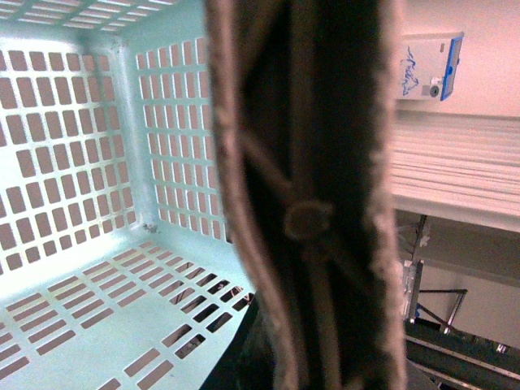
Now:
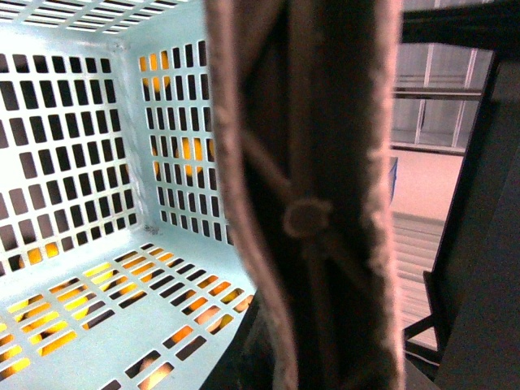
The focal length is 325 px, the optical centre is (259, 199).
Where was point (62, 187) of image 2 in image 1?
[60, 185]
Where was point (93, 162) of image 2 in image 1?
[91, 161]
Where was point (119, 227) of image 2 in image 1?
[118, 226]
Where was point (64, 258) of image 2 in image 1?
[62, 257]
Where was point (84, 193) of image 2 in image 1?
[83, 192]
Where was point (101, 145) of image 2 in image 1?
[100, 143]
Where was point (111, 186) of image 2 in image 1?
[110, 184]
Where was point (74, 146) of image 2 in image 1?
[72, 144]
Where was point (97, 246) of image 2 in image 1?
[95, 245]
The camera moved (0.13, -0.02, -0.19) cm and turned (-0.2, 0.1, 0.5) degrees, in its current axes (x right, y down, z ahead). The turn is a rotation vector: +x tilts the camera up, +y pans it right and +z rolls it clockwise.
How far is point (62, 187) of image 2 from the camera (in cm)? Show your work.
Same point in image 1: (60, 185)
Lens distortion: small
Without the rotation = (60, 185) rotated by (0.2, -0.1, -0.5) degrees = (59, 186)
Parallax in x = 59 − 62 = -3 px, too small to triangulate
Depth by eye ≈ 28.2 cm
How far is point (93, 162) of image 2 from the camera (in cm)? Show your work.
Same point in image 1: (91, 161)
Lens distortion: small
Without the rotation = (91, 161) rotated by (0.2, -0.1, -0.5) degrees = (90, 161)
Parallax in x = 90 − 93 = -3 px, too small to triangulate
Depth by eye ≈ 29.6 cm
